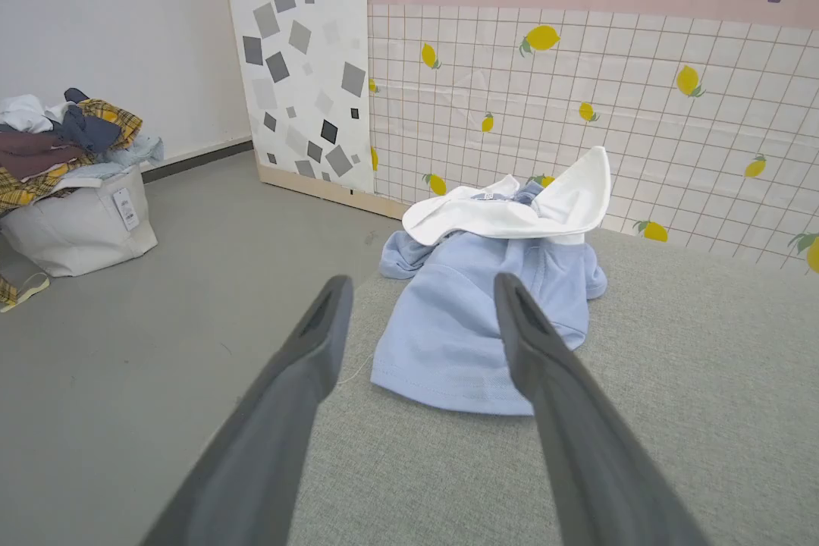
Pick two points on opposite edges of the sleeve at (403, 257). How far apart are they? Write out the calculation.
Real span ≈ 4.8 cm
Endpoints: (393, 277), (413, 239)
Span in the image = √((413 − 393)² + (277 − 239)²) = 43 px
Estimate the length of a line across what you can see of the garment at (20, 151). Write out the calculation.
Real span ≈ 10.5 cm
Endpoints: (19, 178), (22, 132)
Span in the image = √((22 − 19)² + (178 − 132)²) = 46 px
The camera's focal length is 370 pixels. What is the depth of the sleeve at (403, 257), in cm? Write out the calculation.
Depth = focal length × real span ÷ span in the image = 370 × 4.8 ÷ 43 = 41.3 cm
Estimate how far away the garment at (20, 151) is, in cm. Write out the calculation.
Depth = focal length × real span ÷ span in the image = 370 × 10.5 ÷ 46 = 84.5 cm
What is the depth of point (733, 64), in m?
0.700
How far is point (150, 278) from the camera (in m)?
1.025
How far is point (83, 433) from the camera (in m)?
0.637
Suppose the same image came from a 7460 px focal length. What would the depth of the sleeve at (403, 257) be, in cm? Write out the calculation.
Depth = focal length × real span ÷ span in the image = 7460 × 4.8 ÷ 43 = 832.7 cm
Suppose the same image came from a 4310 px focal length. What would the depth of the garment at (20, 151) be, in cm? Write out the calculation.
Depth = focal length × real span ÷ span in the image = 4310 × 10.5 ÷ 46 = 983.8 cm
